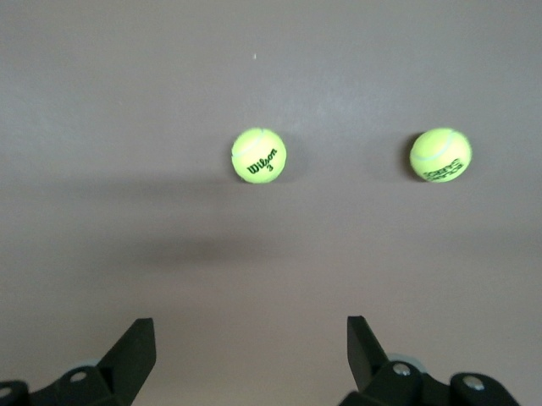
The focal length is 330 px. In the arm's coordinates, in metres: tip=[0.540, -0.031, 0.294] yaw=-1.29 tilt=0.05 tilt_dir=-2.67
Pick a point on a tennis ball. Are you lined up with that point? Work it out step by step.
Tennis ball: at (441, 152)
Spot straight below the gripper: (260, 213)
Error right in the picture ≈ 0.221 m
Error up in the picture ≈ 0.081 m
Picture right, in the arm's axes = (cos(yaw), sin(yaw)) = (cos(-1.29), sin(-1.29)) = (0.277, -0.961)
Picture up, in the arm's axes = (-sin(yaw), cos(yaw)) = (0.961, 0.277)
Move = error right × picture right + error up × picture up = 0.221 × (0.277, -0.961) + 0.081 × (0.961, 0.277) = (0.139, -0.190) m
Target = tip + move = (0.540, -0.031) + (0.139, -0.190) = (0.679, -0.221) m
Length of the move = √(0.139² + (-0.190)²) = 0.235 m
Lined up (within 0.02 m)? 0.235 ≥ 0.02, so no
